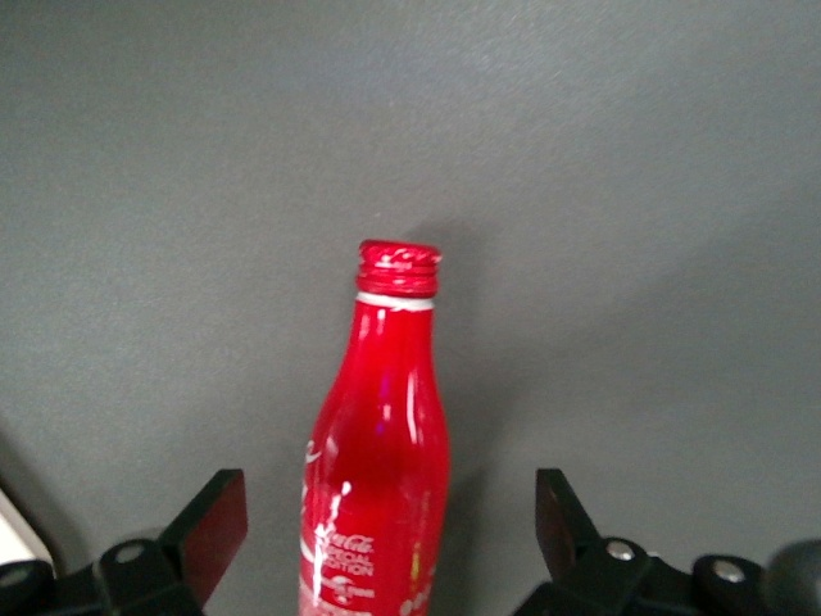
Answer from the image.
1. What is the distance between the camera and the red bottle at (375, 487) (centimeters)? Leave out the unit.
15.5
